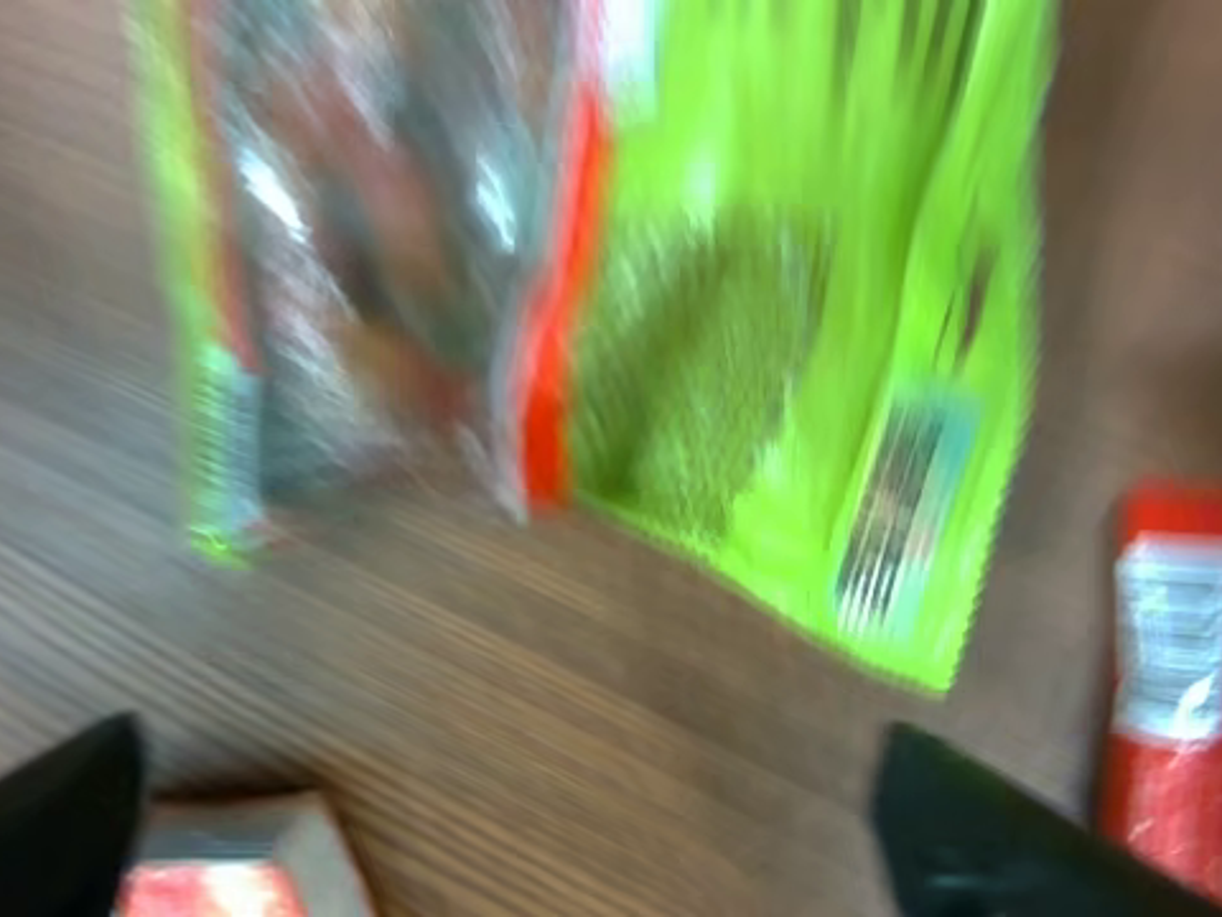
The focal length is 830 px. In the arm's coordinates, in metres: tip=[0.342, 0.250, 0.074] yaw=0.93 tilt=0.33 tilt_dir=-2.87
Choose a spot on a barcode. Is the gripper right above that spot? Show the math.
Barcode: pixel (1182, 574)
Where the gripper would land: (613, 539)
Error right in the image ≈ 0.099 m
Error up in the image ≈ 0.004 m
Image right, in the arm's axes = (cos(yaw), sin(yaw)) = (cos(0.93), sin(0.93)) = (0.598, 0.802)
Image up, in the arm's axes = (-sin(yaw), cos(yaw)) = (-0.802, 0.598)
Move = error right × image right + error up × image up = 0.099 × (0.598, 0.802) + 0.004 × (-0.802, 0.598) = (0.056, 0.082) m
Target = tip + move = (0.342, 0.250) + (0.056, 0.082) = (0.398, 0.332) m
Length of the move = √(0.056² + 0.082²) = 0.099 m
Lined up (within 0.02 m)? 0.099 ≥ 0.02, so no
